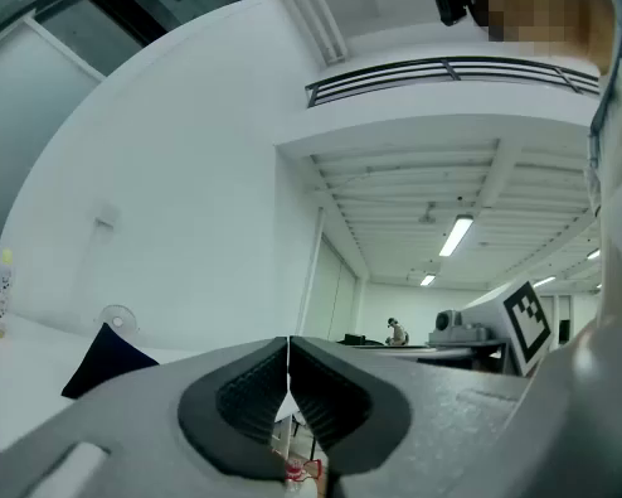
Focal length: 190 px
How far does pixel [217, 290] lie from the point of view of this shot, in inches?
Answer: It's 42.3 in away.
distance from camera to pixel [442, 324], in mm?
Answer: Depth: 162 mm.
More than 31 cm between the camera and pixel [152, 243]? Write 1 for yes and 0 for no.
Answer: 1
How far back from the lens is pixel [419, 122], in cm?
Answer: 115.9 cm or so.
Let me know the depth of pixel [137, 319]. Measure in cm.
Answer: It's 63.6 cm away.
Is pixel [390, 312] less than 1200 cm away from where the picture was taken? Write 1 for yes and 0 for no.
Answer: 1
